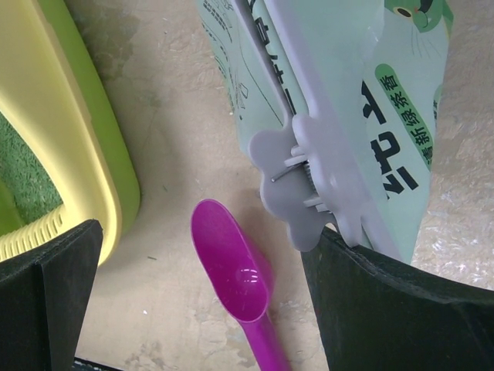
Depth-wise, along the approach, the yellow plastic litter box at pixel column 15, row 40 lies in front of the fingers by 7.9 inches.
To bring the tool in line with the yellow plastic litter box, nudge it left.
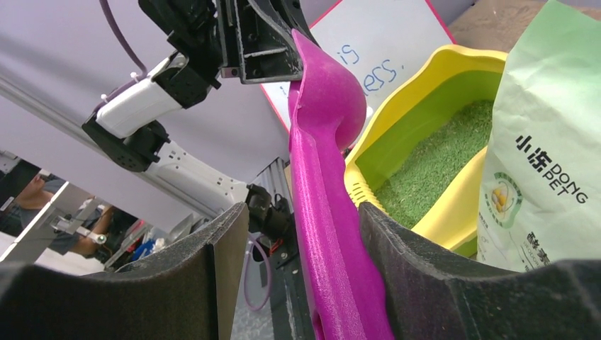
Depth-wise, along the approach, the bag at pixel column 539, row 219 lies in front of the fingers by 1.2 inches.
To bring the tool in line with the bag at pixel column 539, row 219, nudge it right.
